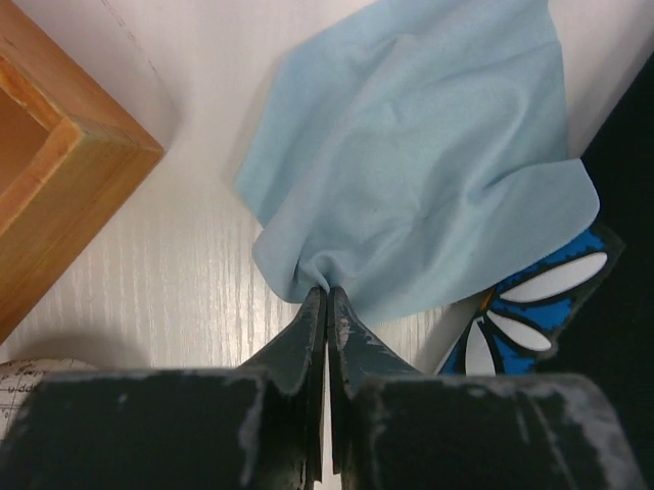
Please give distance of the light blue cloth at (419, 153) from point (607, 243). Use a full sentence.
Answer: In the real scene, the light blue cloth at (419, 153) and point (607, 243) are separated by 6.2 centimetres, point to point.
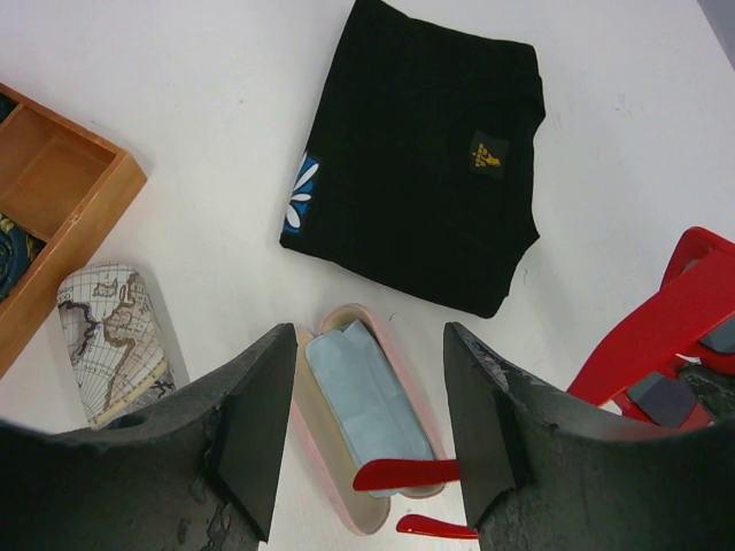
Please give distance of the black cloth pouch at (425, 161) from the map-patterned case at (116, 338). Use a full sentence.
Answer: In the real scene, the black cloth pouch at (425, 161) and the map-patterned case at (116, 338) are separated by 29.3 centimetres, point to point.
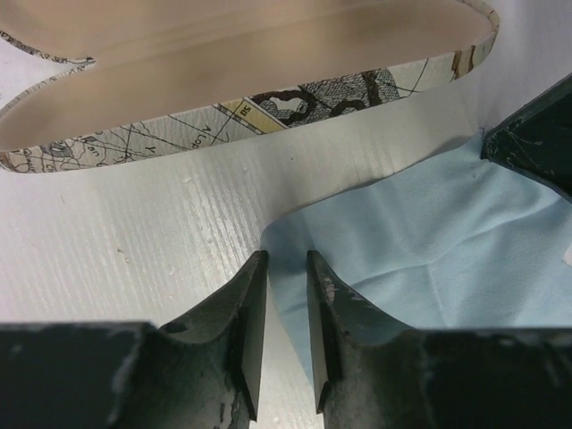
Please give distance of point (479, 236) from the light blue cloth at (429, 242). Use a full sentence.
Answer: In the real scene, point (479, 236) and the light blue cloth at (429, 242) are separated by 2.1 centimetres, point to point.
